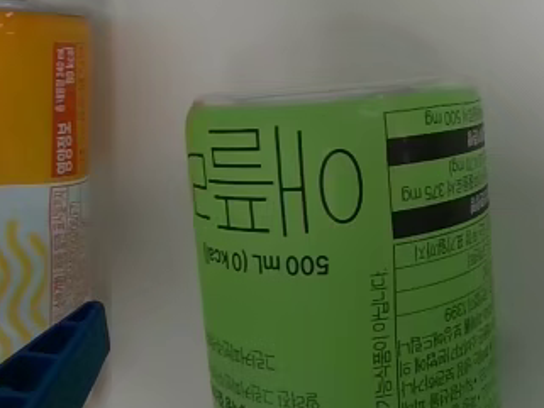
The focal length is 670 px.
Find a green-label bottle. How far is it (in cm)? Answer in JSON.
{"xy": [356, 374], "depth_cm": 11.9}
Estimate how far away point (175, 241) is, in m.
0.198
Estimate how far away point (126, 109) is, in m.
0.198
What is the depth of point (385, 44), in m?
0.176
